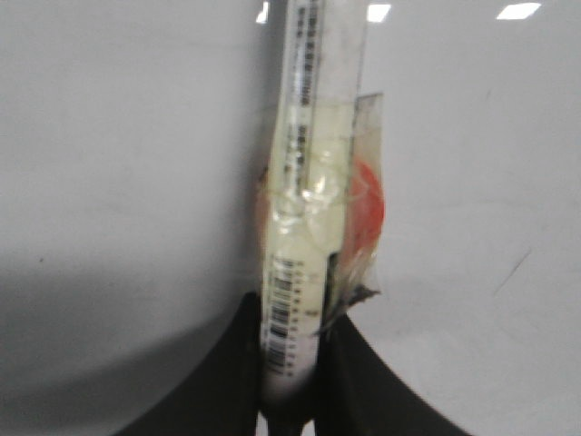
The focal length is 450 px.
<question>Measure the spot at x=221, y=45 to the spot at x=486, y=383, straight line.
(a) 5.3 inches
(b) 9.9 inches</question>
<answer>a</answer>
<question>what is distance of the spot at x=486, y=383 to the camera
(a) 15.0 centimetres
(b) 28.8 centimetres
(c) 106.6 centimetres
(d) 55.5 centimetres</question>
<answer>a</answer>
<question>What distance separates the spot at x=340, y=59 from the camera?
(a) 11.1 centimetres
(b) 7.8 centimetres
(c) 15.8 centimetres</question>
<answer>b</answer>
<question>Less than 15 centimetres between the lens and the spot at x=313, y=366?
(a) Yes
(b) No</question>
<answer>a</answer>
